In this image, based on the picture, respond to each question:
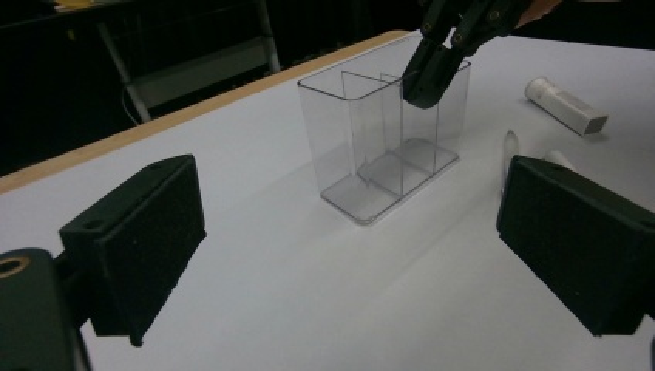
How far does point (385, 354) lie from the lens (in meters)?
0.178

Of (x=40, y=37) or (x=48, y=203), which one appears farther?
(x=40, y=37)

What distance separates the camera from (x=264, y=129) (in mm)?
404

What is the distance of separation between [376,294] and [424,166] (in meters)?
0.116

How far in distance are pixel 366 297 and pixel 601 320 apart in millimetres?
149

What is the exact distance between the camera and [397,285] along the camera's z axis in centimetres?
21.1

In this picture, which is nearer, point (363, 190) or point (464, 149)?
point (363, 190)

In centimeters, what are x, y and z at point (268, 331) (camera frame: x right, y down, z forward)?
(-3.4, 8.7, 19.7)

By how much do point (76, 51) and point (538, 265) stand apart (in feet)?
5.992

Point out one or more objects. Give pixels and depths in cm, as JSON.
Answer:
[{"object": "holder", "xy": [371, 153], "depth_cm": 22.5}]

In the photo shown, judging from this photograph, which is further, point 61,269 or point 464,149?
point 464,149

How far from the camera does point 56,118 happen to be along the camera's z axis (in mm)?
1517

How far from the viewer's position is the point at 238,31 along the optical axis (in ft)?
6.420

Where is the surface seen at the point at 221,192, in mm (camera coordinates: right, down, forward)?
(-97, 7, 313)

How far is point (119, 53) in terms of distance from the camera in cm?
143.8

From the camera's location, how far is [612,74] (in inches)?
15.83

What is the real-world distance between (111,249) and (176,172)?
26mm

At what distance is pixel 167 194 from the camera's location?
76 millimetres
